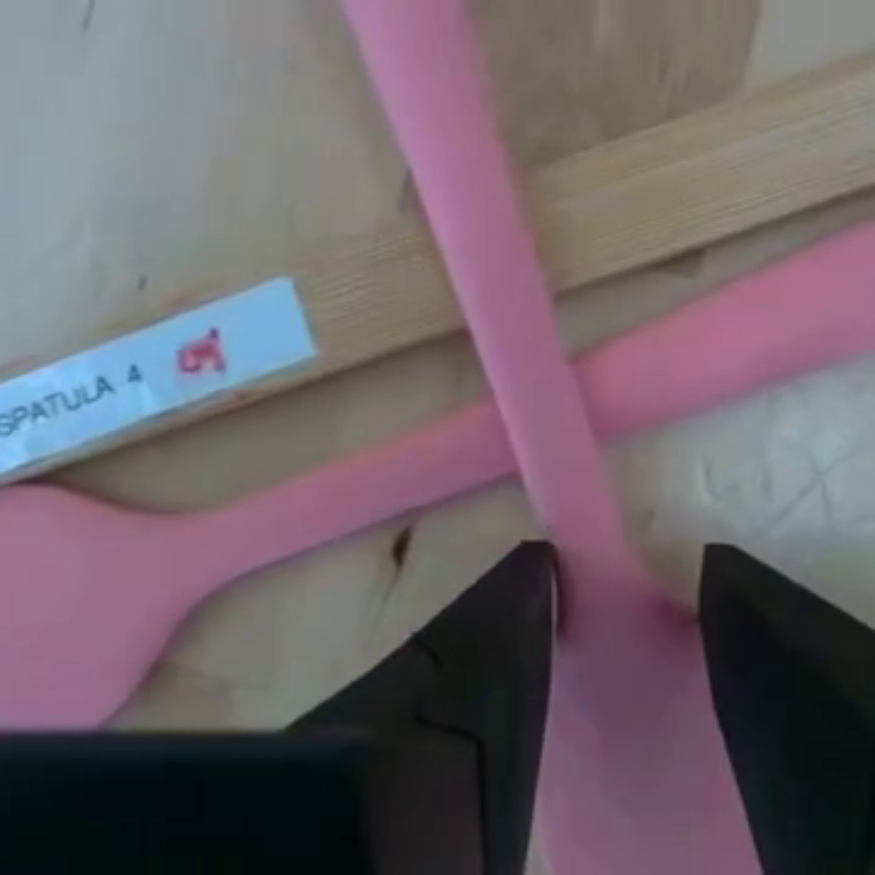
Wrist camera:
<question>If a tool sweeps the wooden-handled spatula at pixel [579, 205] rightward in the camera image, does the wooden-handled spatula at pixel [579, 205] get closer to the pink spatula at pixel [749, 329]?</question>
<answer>yes</answer>
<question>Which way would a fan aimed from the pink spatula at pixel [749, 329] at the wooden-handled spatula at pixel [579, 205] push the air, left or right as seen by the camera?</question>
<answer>left</answer>
